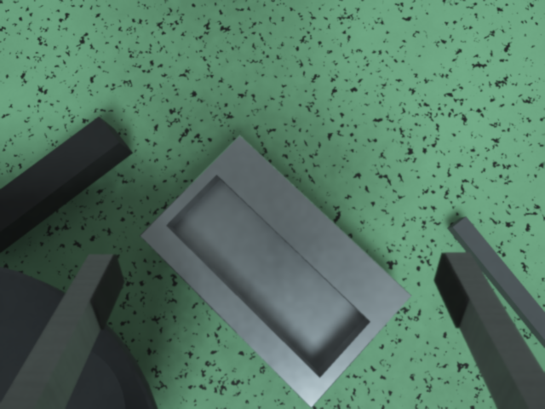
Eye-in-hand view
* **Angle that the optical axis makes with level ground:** 82°
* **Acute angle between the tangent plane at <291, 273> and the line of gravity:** 90°
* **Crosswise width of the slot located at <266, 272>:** 1.2 inches
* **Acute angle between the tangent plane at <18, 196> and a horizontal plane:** 0°
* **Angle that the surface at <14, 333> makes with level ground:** 56°
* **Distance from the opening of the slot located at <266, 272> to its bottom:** 0.4 inches
